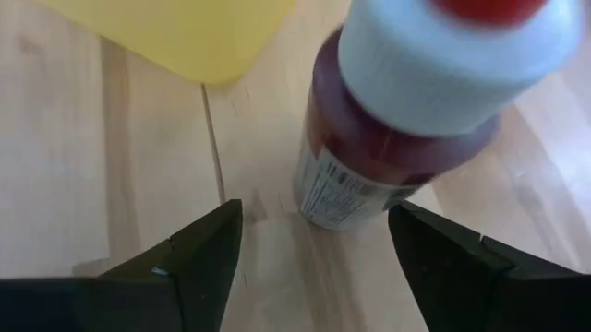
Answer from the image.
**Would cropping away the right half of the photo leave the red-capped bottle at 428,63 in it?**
no

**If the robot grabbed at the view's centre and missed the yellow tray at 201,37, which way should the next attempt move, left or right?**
left

